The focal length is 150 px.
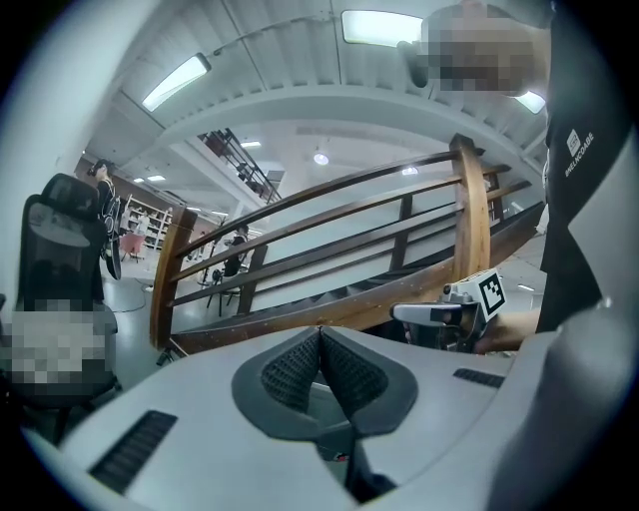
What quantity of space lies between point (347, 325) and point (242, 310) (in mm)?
2133

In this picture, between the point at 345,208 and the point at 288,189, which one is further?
the point at 288,189

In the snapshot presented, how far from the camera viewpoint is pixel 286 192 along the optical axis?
17.246ft

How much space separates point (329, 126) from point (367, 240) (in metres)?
5.154

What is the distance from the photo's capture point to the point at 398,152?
3.989m

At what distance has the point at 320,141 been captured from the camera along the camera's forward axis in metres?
4.580

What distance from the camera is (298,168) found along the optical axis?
17.760 ft

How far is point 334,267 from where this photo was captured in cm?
226.0

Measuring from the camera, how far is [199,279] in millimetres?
3434

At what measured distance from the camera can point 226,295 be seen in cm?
277.8

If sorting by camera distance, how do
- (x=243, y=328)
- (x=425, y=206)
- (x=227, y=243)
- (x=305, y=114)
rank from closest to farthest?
(x=243, y=328) < (x=305, y=114) < (x=425, y=206) < (x=227, y=243)

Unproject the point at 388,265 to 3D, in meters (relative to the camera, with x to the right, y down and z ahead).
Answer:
(1.058, 0.210, 2.113)

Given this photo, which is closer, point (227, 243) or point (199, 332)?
point (199, 332)

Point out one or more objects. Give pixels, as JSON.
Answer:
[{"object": "rail", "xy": [320, 210]}]

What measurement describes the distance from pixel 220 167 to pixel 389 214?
3728 millimetres

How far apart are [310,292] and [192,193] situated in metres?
5.023

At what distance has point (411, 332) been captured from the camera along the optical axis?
232 mm

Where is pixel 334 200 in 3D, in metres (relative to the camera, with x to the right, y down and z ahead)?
(0.298, -0.880, 2.482)
